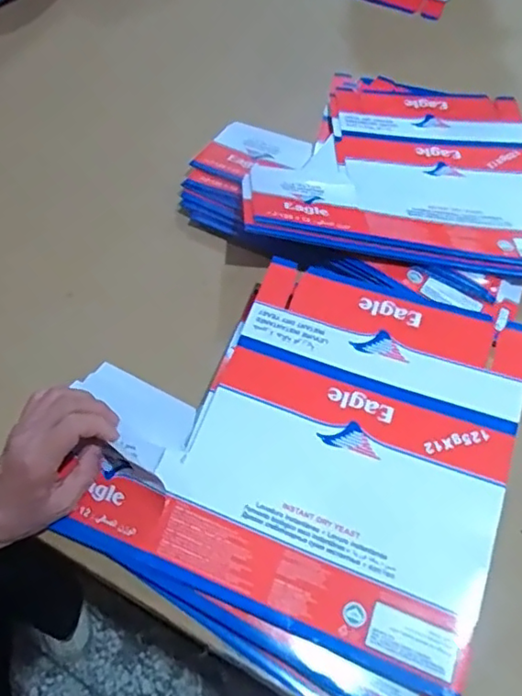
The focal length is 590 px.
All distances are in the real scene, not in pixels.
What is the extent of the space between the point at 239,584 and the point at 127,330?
28.9 centimetres

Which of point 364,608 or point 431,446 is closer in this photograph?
point 364,608

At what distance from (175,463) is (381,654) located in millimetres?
198

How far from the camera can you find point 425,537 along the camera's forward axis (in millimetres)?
462

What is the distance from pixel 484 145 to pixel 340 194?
0.736 feet

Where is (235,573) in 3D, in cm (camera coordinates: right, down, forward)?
(-2.0, 16.7, 45.3)

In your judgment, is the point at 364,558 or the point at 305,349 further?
the point at 305,349

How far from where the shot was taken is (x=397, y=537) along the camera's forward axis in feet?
1.520

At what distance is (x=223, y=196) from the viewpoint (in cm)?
63.6

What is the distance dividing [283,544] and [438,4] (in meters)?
0.814

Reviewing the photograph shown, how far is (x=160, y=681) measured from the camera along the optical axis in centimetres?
104.0

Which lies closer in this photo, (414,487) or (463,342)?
(414,487)

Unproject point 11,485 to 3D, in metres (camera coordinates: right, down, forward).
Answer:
(-0.186, 0.102, 0.434)

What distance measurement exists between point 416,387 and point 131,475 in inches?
9.69

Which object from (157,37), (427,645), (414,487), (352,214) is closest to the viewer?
(427,645)

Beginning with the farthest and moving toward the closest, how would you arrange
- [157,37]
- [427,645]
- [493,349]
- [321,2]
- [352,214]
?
[321,2], [157,37], [352,214], [493,349], [427,645]

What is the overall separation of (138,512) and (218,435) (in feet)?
0.288

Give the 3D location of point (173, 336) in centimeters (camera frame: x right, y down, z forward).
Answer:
(-9.5, -1.3, 63.4)

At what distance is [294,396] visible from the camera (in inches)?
20.16

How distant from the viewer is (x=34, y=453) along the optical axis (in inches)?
16.46

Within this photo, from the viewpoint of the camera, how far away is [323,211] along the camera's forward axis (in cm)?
60.7

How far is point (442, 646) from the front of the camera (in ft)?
1.417

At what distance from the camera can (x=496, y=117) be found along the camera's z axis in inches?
29.80
